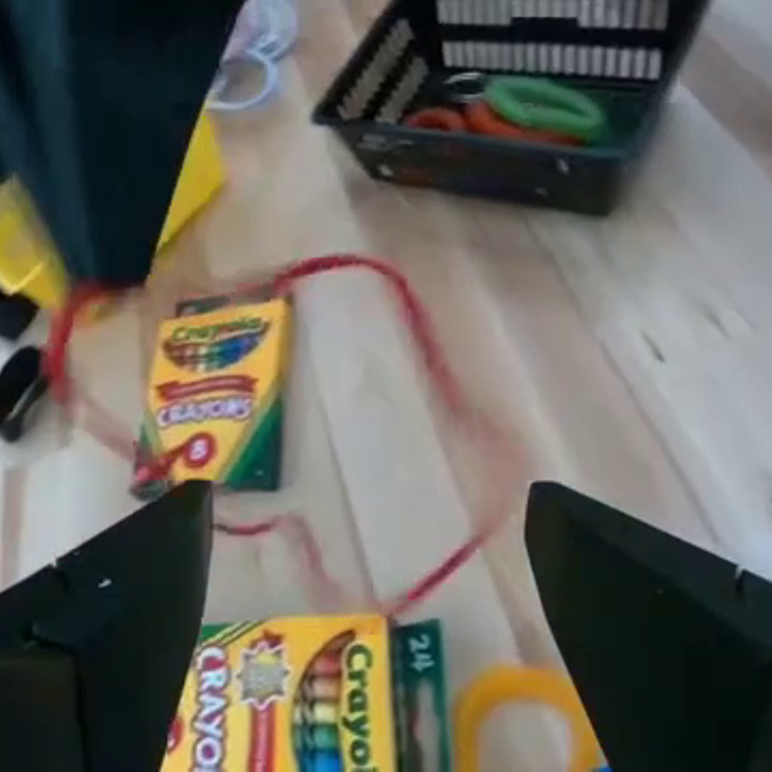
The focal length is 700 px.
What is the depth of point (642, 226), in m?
0.317
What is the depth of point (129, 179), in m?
0.130
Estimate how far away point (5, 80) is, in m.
0.135
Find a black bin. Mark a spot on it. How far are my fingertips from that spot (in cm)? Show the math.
Where the fingertips would meet: pixel (372, 510), depth ≈ 10.9 cm
Black bin: pixel (607, 46), depth ≈ 34.7 cm
Ahead = object depth - fingertip depth = 34.7 - 10.9 = 23.8 cm
Right of the fingertips ≈ 14.2 cm
Down from the fingertips ≈ -19.2 cm
Total distance = √(ahead² + right² + down²) = √(23.8² + 14.2² + (-19.2)²) = 33.7 cm
